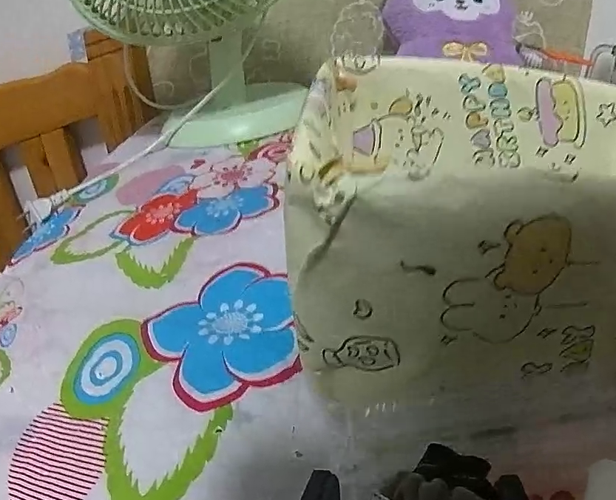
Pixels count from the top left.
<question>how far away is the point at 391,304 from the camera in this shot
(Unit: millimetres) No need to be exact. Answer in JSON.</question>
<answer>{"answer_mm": 117}</answer>
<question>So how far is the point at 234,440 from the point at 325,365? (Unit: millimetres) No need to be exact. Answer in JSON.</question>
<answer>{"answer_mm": 52}</answer>
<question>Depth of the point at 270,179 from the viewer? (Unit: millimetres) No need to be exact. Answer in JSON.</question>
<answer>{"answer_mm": 344}</answer>
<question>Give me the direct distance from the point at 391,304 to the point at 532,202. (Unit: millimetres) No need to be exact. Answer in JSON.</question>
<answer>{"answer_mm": 45}</answer>
